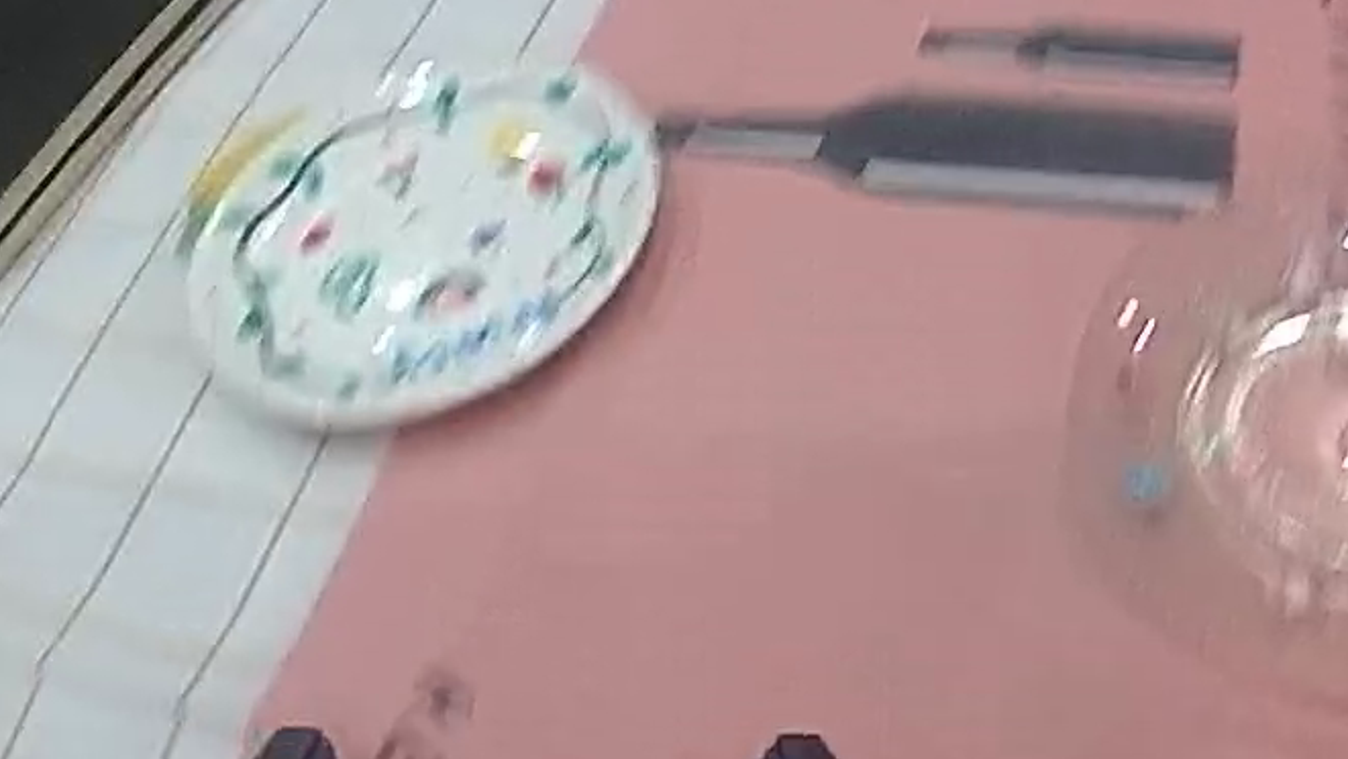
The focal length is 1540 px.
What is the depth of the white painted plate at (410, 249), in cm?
46.8
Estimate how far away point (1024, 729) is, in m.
0.325
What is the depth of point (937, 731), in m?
0.331
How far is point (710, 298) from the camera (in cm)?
43.0
